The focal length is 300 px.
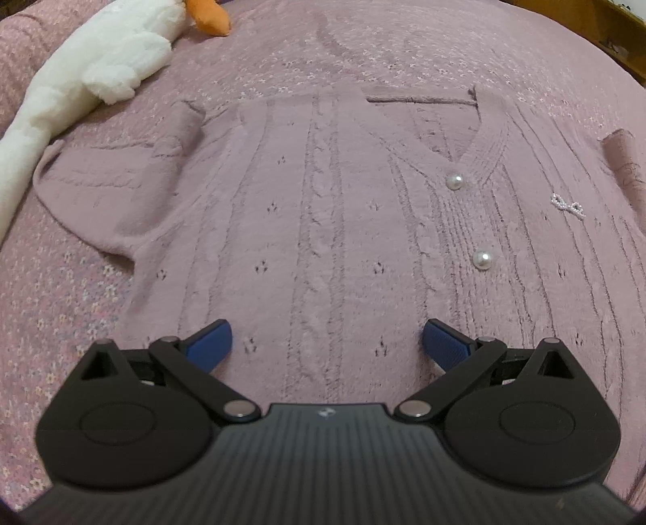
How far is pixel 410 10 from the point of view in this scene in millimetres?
543

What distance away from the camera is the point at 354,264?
181 millimetres

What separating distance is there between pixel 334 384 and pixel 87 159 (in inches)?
16.02

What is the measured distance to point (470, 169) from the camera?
0.738 ft

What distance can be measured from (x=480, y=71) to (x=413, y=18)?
0.29 metres

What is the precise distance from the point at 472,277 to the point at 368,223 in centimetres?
7.7

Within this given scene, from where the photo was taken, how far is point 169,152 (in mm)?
213

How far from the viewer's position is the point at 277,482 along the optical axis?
0.130ft

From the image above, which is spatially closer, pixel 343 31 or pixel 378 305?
pixel 378 305

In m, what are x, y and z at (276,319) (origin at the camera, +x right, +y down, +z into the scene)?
(-0.028, 0.039, 0.162)

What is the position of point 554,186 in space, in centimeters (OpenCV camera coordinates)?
(20.6, -5.7, 21.1)

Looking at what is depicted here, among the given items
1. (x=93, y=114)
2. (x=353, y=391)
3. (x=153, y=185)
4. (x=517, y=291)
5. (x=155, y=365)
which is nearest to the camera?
(x=155, y=365)

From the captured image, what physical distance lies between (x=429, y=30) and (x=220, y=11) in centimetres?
45.8

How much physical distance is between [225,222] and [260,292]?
2.55 inches

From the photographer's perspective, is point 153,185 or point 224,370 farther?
point 153,185

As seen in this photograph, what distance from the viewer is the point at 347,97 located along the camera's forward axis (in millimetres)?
291

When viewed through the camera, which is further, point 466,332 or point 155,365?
point 466,332

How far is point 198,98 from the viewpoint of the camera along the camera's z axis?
0.33m

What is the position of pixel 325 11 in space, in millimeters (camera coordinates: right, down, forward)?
(-5, -555, 537)

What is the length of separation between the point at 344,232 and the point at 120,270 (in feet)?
0.57

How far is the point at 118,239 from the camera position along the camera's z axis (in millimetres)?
182

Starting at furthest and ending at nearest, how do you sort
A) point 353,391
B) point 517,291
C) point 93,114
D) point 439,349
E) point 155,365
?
point 93,114 > point 517,291 > point 353,391 > point 439,349 > point 155,365

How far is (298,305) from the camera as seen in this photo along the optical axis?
0.545 ft
